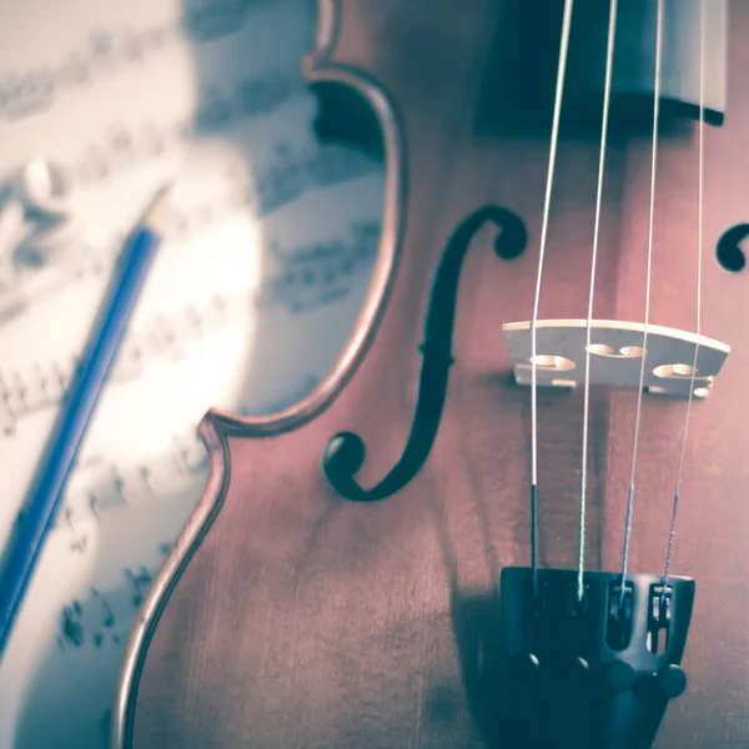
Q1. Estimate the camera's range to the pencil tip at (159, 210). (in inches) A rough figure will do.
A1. 12 in

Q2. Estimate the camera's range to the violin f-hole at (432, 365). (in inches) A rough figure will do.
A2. 10 in

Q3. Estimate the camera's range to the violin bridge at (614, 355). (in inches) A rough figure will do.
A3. 10 in

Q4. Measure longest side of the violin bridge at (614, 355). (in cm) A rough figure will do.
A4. 5 cm

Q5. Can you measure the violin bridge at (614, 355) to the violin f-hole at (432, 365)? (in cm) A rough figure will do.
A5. 4 cm

